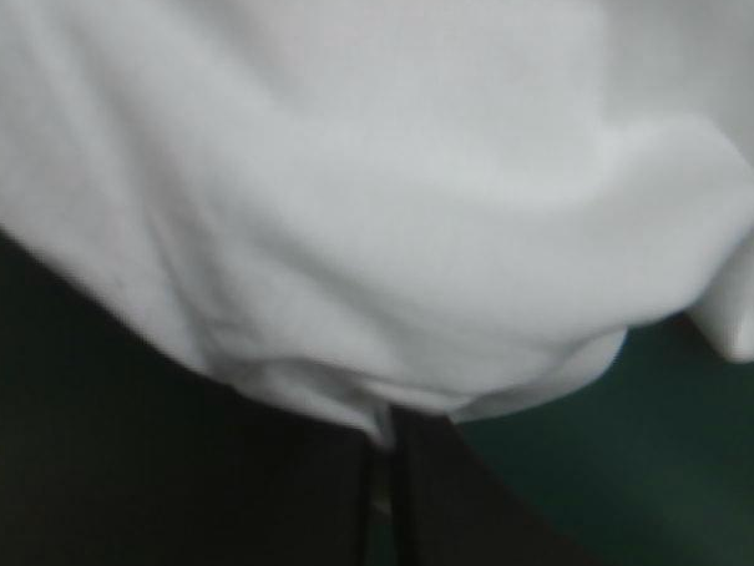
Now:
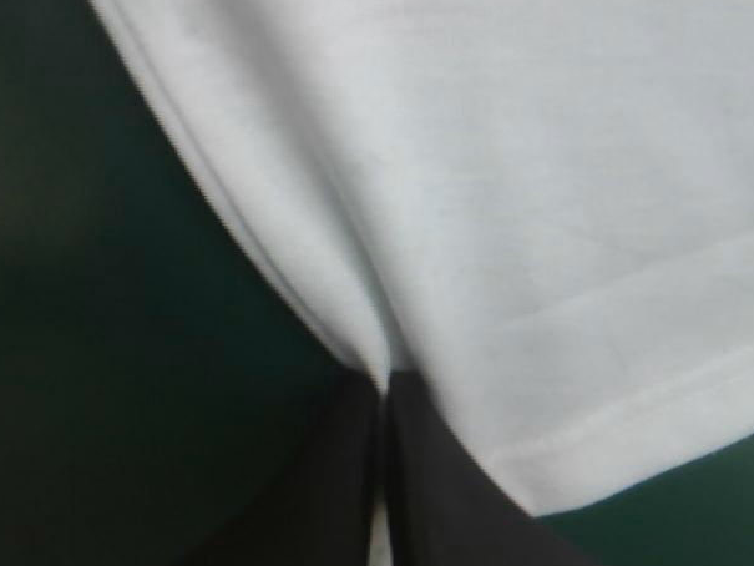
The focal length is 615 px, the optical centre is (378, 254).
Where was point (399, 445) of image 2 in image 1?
on the gripper
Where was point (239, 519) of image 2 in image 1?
on the gripper
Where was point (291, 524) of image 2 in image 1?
on the gripper
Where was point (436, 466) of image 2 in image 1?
on the gripper
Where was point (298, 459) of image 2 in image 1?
on the gripper
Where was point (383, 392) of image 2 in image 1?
on the gripper
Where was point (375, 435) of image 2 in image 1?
on the gripper
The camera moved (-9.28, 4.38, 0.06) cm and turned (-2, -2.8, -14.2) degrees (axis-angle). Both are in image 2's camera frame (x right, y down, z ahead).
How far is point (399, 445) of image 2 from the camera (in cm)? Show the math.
Match in image 1: it moves with the camera, so can't triangulate
Estimated depth: about 9.0 cm
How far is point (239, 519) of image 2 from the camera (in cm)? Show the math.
Match in image 1: it moves with the camera, so can't triangulate
Estimated depth: about 7.1 cm
